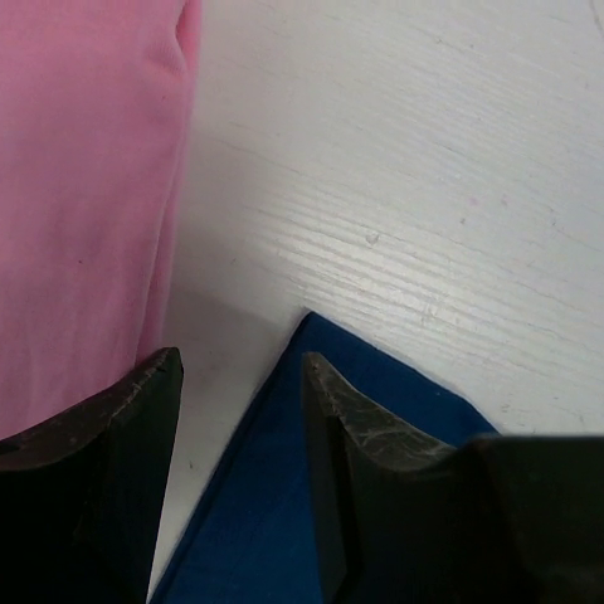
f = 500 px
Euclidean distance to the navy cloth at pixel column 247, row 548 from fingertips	8.1 cm
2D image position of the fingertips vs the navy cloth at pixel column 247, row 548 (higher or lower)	higher
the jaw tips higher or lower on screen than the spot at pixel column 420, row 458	higher
